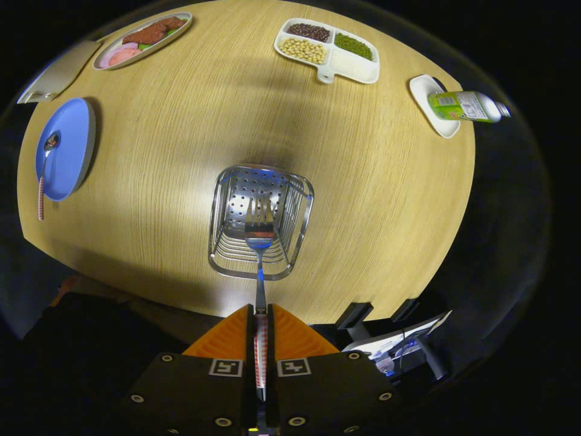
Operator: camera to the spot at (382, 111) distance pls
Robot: ~22.0 cm
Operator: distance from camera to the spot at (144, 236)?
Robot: ~23.1 cm
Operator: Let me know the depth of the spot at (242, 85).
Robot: ~18.5 cm
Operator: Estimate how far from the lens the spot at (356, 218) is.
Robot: ~26.7 cm
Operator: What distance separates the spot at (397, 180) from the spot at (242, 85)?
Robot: ~25.4 cm
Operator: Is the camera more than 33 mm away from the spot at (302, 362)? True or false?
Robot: true
